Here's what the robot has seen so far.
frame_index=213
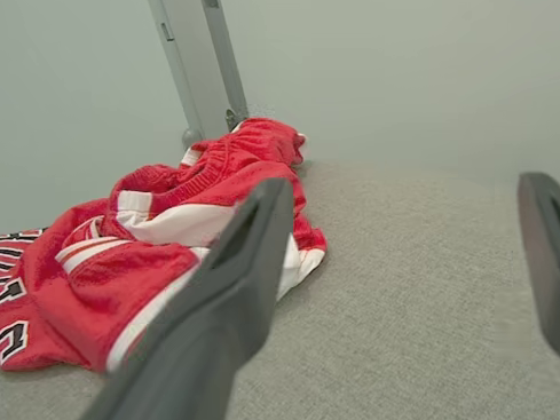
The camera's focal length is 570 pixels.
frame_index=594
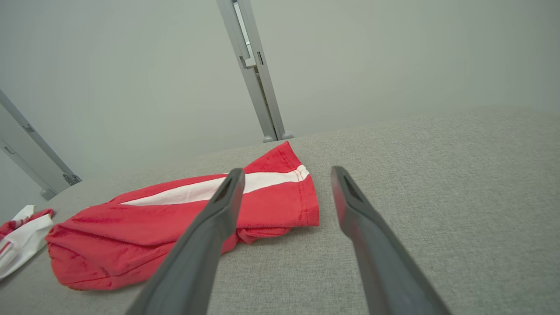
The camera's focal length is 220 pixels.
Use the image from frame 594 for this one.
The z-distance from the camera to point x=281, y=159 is 31 centimetres.
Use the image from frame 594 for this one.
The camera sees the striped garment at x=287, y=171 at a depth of 29 centimetres.
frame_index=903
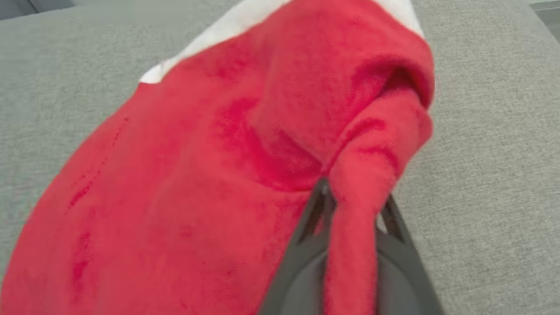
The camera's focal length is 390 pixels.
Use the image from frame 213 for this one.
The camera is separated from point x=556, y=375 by 28 centimetres.
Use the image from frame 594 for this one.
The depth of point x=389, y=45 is 56 centimetres.
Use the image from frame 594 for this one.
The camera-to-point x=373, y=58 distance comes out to 58 centimetres.
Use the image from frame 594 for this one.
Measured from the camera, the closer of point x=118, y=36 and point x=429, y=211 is point x=429, y=211.
